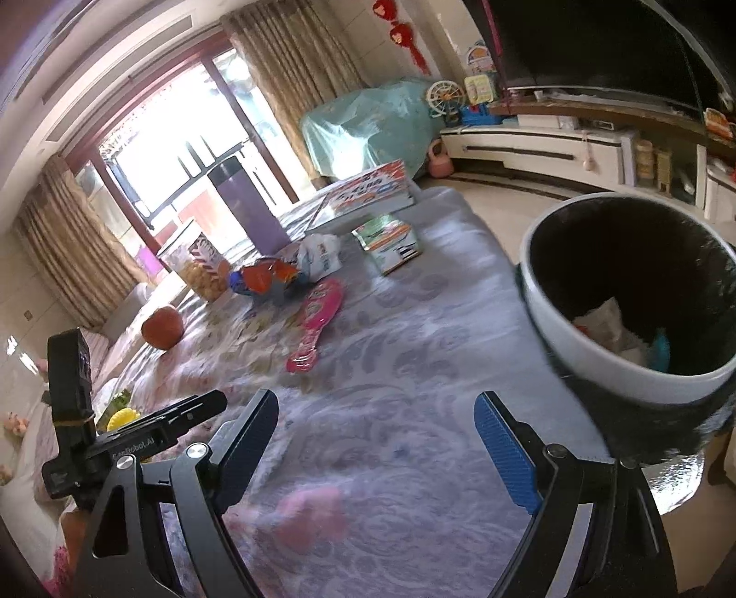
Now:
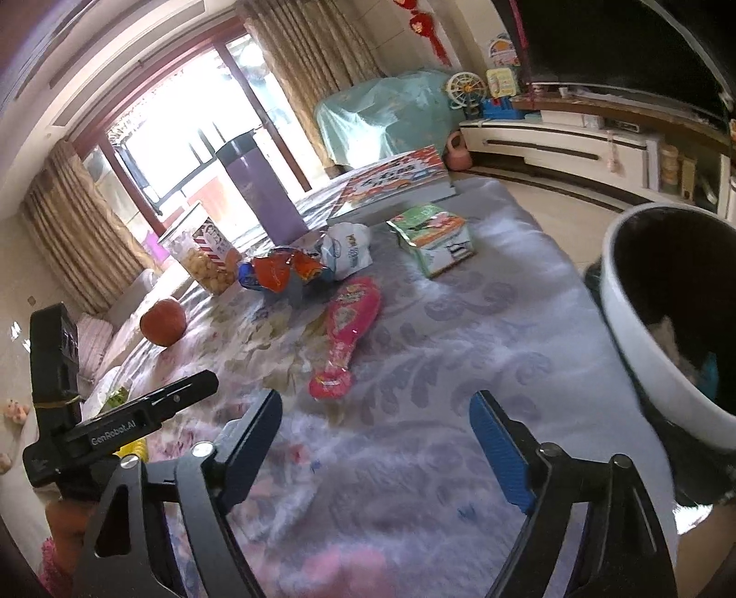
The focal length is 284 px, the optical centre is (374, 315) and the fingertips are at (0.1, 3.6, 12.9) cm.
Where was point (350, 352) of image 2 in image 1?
[317, 336]
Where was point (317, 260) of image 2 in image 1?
[294, 266]
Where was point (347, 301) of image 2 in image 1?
[316, 297]
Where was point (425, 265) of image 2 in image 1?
[379, 265]
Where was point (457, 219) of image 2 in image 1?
[403, 226]
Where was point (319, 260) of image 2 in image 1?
[296, 266]
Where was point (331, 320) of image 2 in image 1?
[304, 312]
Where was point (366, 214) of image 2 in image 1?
[336, 226]
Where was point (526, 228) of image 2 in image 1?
[468, 229]
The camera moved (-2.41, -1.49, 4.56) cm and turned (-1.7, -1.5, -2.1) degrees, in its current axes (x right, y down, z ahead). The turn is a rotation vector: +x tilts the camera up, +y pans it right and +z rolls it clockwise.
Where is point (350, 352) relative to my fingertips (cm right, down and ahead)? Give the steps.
In image 1: (317, 336)
Lens distortion: small
Without the rotation = (317, 336) rotated by (1.7, 1.5, 2.1) degrees = (324, 326)
Parallax in x = 324 - 350 = -26 px
Pixels from centre = 324 - 374 = -50 px
Depth = (focal length * move right - pixels from centre * move ahead) / parallax = (284 * (-2.41) - (-50) * 4.56) / (-26) = (-684.44 - (-228)) / (-26) = -456.44 / (-26) = 17.6 cm
Right of the camera = (x - centre x) * depth / focal length = (350 - 374) * 17.6 / 284 = -1.5 cm
Down from the camera = (y - centre y) * depth / focal length = (352 - 315) * 17.6 / 284 = 2.3 cm
From the fingertips = (right, down, depth) - fingertips = (-1.5, 2.3, 17.6) - (0.1, 3.6, 12.9) = (-1.6, -1.3, 4.7) cm
Would closing now pinch that exact spot? no
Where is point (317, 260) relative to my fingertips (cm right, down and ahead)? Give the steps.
In image 1: (294, 266)
Lens distortion: too large to triangulate
Estimated depth: about 23.7 cm
Right of the camera = (x - centre x) * depth / focal length = (317 - 374) * 23.7 / 284 = -4.8 cm
Down from the camera = (y - centre y) * depth / focal length = (260 - 315) * 23.7 / 284 = -4.6 cm
From the fingertips = (right, down, depth) - fingertips = (-4.8, -4.6, 23.7) - (0.1, 3.6, 12.9) = (-4.9, -8.2, 10.8) cm
Would closing now pinch that exact spot? no
